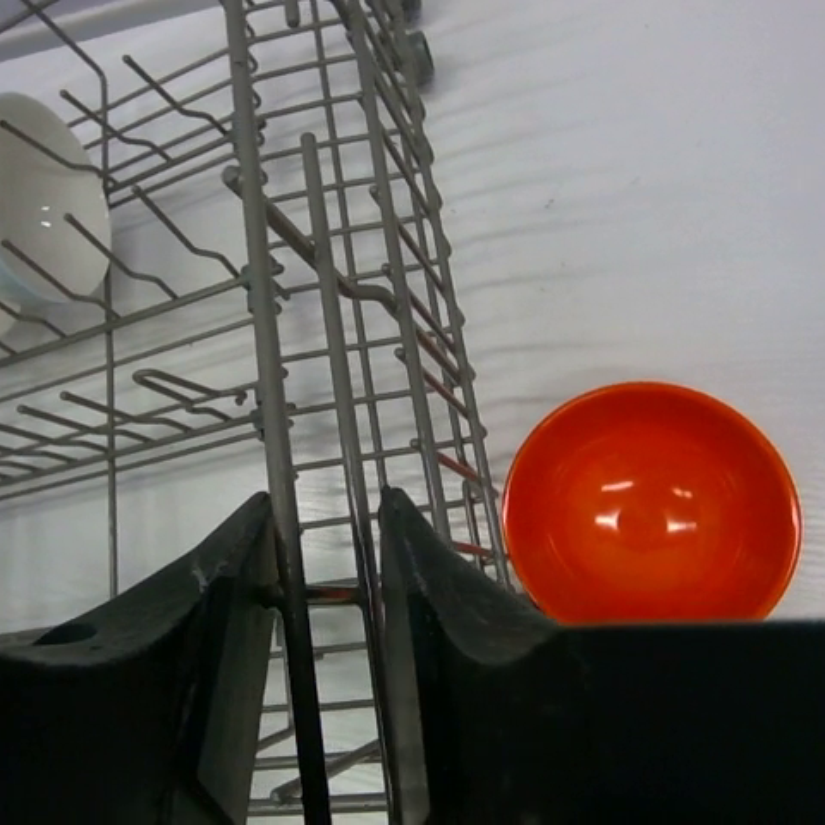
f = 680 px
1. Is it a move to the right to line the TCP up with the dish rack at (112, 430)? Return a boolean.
False
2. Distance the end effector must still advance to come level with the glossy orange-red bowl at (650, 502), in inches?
3.3 inches.
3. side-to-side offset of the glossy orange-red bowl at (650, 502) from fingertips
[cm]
13.8 centimeters to the right.
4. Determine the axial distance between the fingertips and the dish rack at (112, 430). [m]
0.184 meters.
